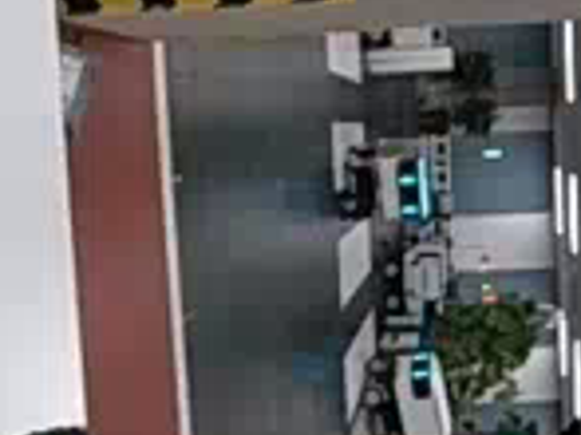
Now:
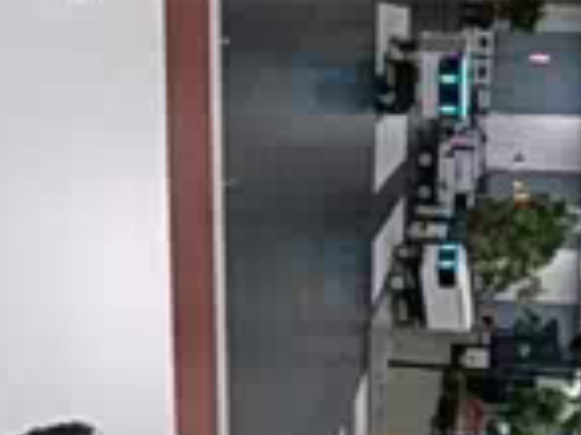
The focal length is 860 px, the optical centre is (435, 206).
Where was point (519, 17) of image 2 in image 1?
[474, 121]
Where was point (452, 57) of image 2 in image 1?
[410, 160]
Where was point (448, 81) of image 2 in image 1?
[408, 182]
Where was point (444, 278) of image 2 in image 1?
[419, 389]
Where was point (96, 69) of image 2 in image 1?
[3, 294]
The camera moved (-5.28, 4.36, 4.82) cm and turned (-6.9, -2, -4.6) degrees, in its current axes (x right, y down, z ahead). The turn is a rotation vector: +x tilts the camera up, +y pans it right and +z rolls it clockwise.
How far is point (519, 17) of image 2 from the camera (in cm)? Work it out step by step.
Match in image 1: (474, 121)
Lens distortion: small
Corrected for the turn = (474, 121) rotated by (6.9, 2, 4.6) degrees = (516, 19)
Shift in x = 516 - 519 = -3 px, too small to triangulate
Depth: about 1180.3 cm
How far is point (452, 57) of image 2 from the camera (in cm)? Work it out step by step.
Match in image 1: (410, 160)
Lens distortion: small
Corrected for the turn = (410, 160) rotated by (6.9, 2, 4.6) degrees = (448, 54)
Shift in x = 448 - 452 = -4 px, too small to triangulate
Depth: about 678.4 cm
